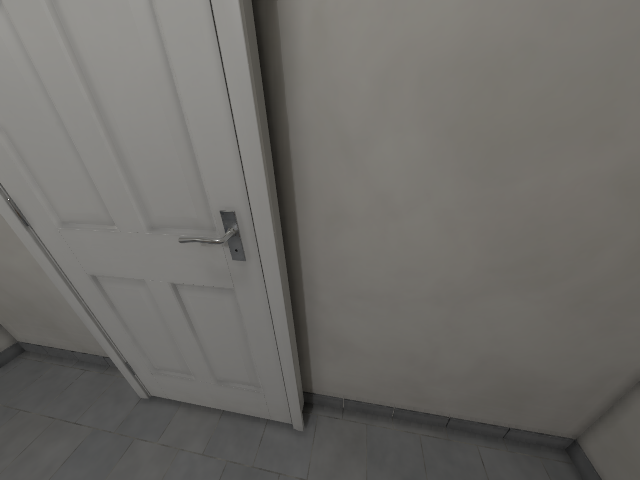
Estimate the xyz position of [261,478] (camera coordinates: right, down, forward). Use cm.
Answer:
(-23.7, 96.6, 91.7)

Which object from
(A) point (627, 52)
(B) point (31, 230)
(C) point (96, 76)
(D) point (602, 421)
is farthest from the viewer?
(D) point (602, 421)

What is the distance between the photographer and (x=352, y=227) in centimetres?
65.5

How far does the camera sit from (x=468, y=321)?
740 millimetres

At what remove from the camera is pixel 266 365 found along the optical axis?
872 millimetres

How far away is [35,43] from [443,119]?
863 mm

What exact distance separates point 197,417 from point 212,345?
552mm

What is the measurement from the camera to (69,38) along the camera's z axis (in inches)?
18.03

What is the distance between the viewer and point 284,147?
582mm

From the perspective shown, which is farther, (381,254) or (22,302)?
(22,302)

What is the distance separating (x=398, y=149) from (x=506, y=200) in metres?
0.291

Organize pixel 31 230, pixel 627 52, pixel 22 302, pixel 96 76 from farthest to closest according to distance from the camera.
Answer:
pixel 22 302 → pixel 31 230 → pixel 96 76 → pixel 627 52

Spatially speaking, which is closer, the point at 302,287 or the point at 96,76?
the point at 96,76

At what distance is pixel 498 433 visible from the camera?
3.242 feet

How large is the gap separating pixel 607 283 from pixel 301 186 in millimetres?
854

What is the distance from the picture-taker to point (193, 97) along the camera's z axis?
1.501 feet

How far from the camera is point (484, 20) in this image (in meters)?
0.412

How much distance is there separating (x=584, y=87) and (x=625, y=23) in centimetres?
9.2

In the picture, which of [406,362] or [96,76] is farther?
[406,362]

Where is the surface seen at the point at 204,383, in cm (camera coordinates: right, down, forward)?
(-52.7, 65.5, 103.4)

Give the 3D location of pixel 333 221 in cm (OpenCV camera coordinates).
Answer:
(3.9, -5.4, 65.7)

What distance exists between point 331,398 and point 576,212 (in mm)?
1144

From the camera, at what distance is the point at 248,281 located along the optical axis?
0.676 m
